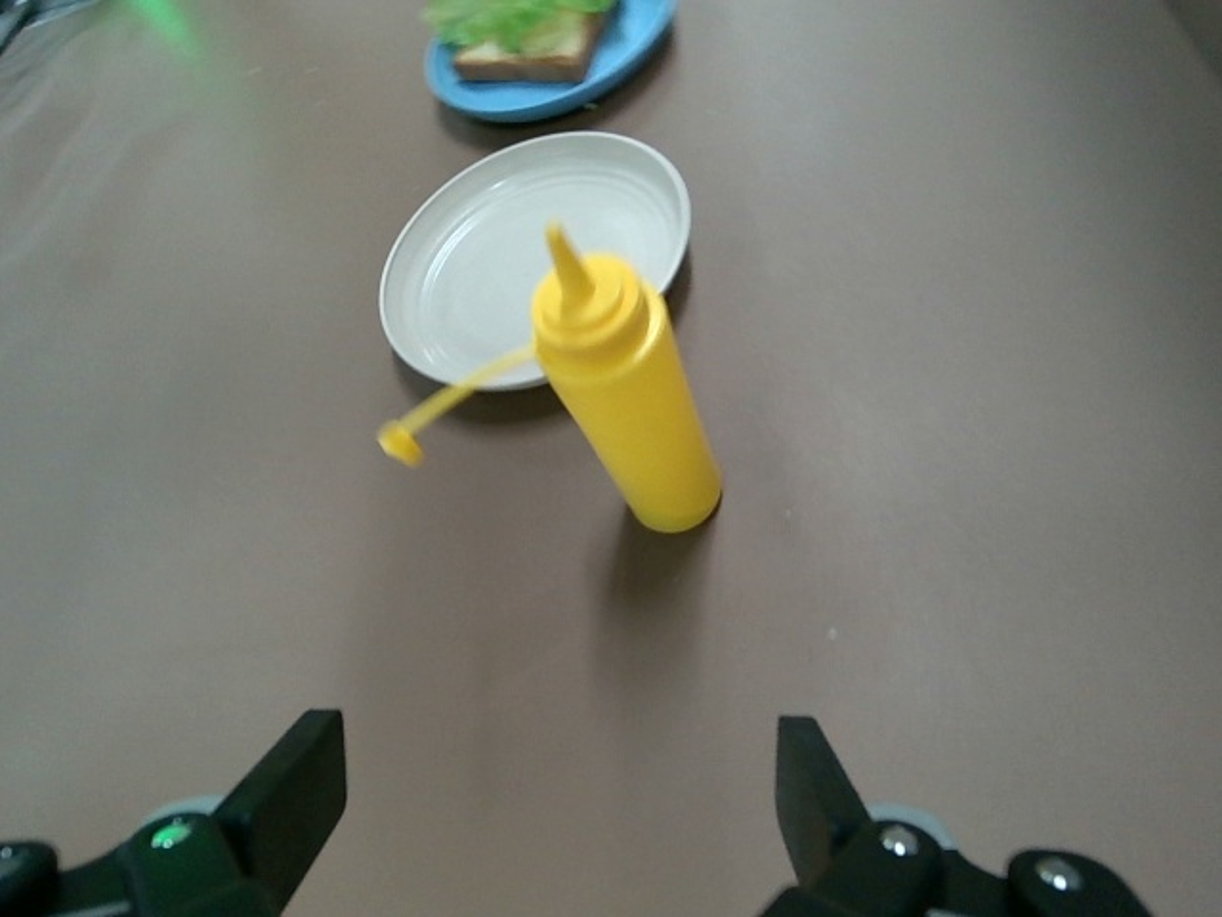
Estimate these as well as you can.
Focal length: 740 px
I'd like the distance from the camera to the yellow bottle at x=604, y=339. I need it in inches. 9.1 in
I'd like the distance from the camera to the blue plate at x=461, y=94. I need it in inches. 22.2 in
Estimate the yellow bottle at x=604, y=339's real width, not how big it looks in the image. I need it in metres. 0.044 m
